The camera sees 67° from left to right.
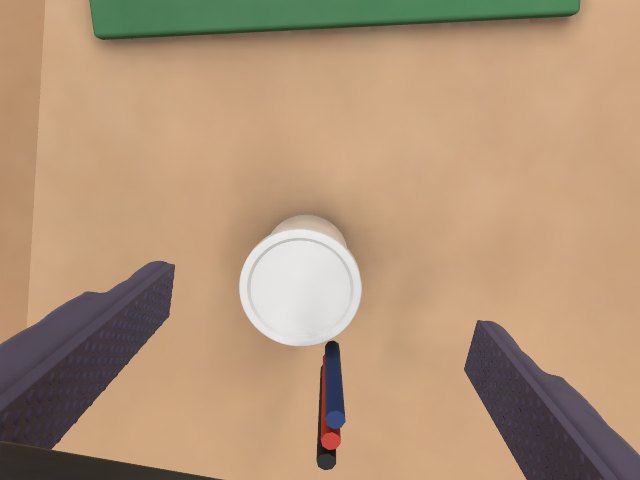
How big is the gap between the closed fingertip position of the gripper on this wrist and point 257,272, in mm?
93

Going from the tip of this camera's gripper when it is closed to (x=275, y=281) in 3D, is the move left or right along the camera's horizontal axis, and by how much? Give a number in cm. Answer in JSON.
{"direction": "left", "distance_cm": 2.8}

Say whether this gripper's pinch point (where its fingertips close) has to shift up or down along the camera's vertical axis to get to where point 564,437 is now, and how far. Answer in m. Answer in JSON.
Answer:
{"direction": "down", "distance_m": 0.019}

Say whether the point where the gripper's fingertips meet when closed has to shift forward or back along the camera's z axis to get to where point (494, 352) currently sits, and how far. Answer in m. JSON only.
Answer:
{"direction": "back", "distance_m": 0.025}

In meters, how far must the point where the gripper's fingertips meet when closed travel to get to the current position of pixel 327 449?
0.081

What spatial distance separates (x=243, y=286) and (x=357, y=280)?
0.225 feet

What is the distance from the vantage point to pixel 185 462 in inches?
16.29

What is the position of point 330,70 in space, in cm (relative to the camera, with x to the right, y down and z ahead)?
(0.7, -12.1, 34.3)

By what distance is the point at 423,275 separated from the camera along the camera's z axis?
1.228ft

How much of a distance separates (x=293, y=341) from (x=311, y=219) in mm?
91

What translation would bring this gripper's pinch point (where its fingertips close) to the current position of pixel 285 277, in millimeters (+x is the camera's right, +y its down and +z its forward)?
(-22, -11, 84)

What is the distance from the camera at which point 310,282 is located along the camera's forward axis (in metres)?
0.290

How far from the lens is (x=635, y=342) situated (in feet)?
1.258

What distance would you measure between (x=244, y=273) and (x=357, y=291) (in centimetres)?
6.9

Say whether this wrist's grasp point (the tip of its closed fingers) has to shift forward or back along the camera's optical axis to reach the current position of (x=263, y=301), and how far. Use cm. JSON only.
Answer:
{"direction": "forward", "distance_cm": 8.7}

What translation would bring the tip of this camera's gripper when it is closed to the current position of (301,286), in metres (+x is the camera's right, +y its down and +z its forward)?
(-0.012, -0.005, 0.085)

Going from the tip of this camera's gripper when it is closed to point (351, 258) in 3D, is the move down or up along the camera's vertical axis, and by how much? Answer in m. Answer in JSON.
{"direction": "up", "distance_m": 0.022}

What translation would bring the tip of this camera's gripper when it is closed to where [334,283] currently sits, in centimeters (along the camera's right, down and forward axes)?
(0.8, -0.7, 8.4)

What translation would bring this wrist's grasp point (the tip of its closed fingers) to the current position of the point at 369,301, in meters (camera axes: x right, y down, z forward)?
(0.038, 0.015, 0.174)

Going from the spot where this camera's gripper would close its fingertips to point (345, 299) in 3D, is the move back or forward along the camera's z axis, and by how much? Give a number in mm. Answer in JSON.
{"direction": "forward", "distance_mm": 86}
